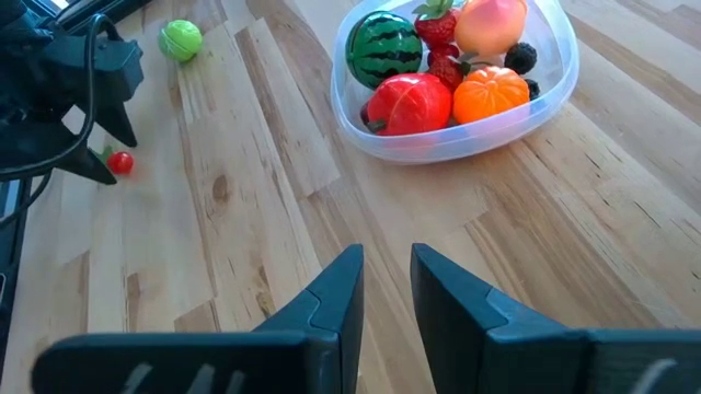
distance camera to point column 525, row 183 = 251 mm
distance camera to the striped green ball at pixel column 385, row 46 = 285 mm
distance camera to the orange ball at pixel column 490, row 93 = 255 mm
